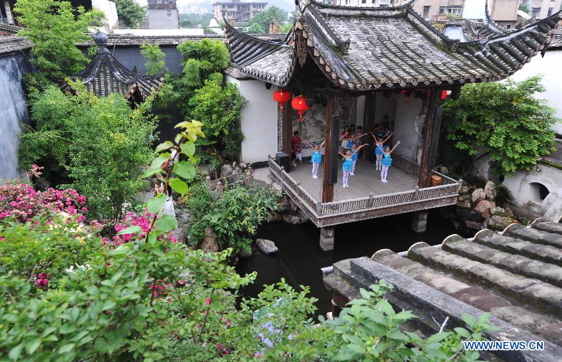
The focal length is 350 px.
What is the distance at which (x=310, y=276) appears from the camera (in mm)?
8086

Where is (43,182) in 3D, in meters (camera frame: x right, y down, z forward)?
(-5.22, 0.03, 7.63)

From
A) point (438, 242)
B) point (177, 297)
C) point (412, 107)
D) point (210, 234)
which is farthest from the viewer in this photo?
point (412, 107)

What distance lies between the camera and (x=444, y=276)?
239cm

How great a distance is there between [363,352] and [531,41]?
883cm

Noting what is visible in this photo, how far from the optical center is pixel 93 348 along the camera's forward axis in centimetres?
129

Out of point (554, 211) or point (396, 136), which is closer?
point (554, 211)

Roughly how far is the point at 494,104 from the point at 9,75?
11.6 m

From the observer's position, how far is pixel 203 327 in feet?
6.23

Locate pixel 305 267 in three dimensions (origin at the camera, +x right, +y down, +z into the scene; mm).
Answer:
(593, 2079, 8352)

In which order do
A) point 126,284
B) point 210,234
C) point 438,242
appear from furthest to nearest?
point 438,242, point 210,234, point 126,284

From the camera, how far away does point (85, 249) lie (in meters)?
1.81

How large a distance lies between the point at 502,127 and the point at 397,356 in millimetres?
9553

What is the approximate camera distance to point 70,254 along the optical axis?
1.82m

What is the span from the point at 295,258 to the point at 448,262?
617 centimetres

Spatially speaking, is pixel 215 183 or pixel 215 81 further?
pixel 215 81

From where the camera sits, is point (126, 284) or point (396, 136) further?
point (396, 136)

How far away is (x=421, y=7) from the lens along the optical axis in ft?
110

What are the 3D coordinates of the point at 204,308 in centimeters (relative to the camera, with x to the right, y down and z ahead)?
(-40, 67, 182)

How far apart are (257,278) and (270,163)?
151 inches

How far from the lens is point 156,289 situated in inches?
65.2

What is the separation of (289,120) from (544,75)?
7.39 meters

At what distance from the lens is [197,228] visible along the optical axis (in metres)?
7.66
